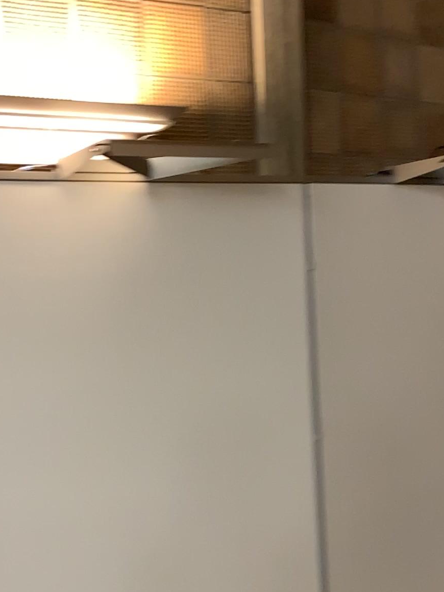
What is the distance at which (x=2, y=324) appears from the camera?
7.53 feet

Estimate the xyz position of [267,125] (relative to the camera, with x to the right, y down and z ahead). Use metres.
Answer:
(0.17, -0.64, 3.06)

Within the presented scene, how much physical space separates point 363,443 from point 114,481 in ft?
3.40

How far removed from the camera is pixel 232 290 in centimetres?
271

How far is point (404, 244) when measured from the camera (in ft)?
10.6

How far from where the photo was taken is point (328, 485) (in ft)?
9.65

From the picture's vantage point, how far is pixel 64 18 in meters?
2.65

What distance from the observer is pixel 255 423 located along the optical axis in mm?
2766

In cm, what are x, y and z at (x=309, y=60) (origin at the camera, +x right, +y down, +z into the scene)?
(34, -93, 324)

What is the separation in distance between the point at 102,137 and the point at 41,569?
1.35m

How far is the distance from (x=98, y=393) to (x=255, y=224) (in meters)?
0.79

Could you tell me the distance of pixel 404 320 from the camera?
3217mm

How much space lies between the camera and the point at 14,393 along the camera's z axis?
231 cm

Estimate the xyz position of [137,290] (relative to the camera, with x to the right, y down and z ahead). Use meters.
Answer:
(-0.26, -0.02, 2.52)

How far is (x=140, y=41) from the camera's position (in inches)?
110

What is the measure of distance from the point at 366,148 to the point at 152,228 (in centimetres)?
131
